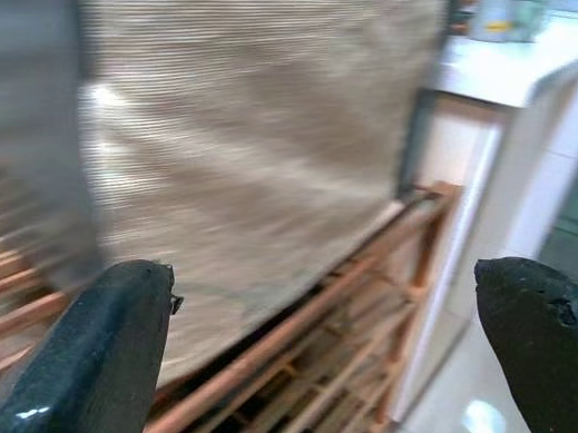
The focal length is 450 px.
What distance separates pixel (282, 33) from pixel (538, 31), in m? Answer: 0.794 m or so.
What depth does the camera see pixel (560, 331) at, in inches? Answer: Maybe 2.8 in.
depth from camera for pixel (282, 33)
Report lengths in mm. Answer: The depth is 252 mm.
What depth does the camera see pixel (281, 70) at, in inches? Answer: Maybe 10.3 in.
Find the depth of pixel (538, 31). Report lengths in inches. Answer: The camera is 33.2 in from pixel (538, 31).
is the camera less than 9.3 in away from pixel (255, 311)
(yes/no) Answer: No.
